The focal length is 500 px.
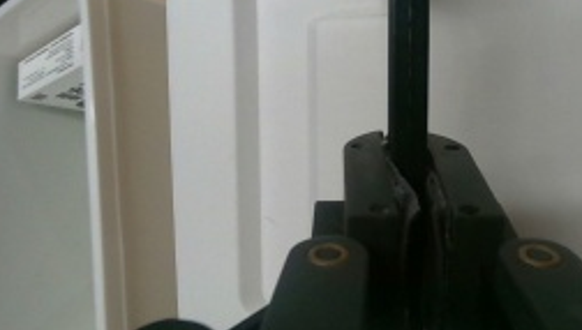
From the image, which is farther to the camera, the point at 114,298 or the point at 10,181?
the point at 10,181

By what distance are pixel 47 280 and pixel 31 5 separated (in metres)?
0.190

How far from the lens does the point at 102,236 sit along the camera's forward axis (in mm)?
242

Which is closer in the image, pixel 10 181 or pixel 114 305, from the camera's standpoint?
pixel 114 305

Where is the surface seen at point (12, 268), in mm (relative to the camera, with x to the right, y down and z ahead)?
(-187, 70, 371)

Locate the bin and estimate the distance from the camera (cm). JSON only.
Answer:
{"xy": [42, 215], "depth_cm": 38.7}

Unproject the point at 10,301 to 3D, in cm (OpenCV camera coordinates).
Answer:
(-18.6, 9.1, 36.8)

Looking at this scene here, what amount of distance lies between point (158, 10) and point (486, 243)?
0.265 metres

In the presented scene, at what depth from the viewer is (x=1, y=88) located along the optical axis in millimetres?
380

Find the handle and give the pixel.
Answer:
[405,42]

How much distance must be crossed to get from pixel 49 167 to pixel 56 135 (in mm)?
25

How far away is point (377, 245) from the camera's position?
0.078 m

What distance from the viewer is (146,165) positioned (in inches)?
10.67

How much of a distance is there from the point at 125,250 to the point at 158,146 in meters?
0.058

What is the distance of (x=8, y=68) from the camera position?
0.383 meters

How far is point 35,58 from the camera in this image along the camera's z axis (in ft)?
1.198

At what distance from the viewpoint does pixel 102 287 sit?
0.784 ft

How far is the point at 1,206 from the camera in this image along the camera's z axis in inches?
14.62

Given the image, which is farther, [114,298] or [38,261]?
[38,261]
